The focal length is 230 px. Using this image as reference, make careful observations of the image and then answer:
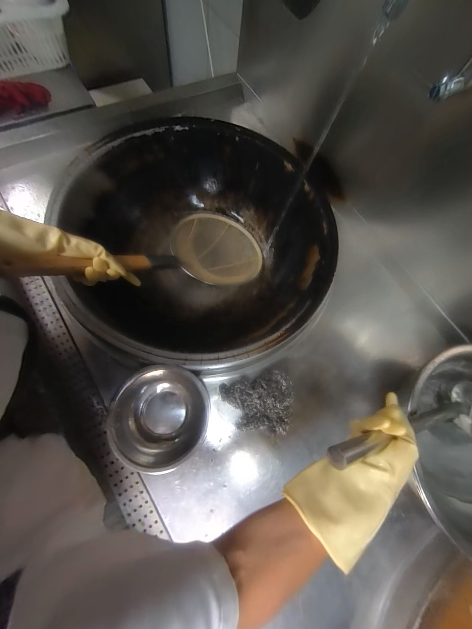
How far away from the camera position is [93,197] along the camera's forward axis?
673 millimetres

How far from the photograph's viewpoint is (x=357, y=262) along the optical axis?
736 millimetres

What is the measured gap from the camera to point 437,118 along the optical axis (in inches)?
26.70

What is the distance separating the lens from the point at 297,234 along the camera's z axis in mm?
735

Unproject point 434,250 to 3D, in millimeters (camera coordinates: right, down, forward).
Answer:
(606, -195, 707)

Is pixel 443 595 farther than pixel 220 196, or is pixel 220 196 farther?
pixel 220 196

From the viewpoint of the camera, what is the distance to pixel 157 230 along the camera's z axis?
76.6 centimetres

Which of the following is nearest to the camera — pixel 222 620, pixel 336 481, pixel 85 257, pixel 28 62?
pixel 222 620

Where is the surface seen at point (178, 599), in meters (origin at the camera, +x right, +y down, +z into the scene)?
(-0.042, 0.207, 0.169)

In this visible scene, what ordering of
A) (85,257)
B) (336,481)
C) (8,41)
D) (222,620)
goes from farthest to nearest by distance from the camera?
(8,41) → (85,257) → (336,481) → (222,620)

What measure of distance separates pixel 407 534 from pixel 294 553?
0.458 m

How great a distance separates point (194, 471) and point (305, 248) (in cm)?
63.9

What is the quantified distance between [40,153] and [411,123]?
1105mm

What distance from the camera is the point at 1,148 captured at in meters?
0.601

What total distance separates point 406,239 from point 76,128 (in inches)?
41.08

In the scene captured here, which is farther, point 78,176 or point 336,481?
point 78,176

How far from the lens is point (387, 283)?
691 mm

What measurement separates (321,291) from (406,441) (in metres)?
0.352

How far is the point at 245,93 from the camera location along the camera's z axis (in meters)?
0.812

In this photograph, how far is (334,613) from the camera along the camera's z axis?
17.70 inches

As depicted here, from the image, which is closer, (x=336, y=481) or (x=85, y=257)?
(x=336, y=481)

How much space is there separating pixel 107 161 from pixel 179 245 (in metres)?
0.284

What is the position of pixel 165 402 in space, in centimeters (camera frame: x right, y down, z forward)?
(-15.5, 19.4, 51.3)
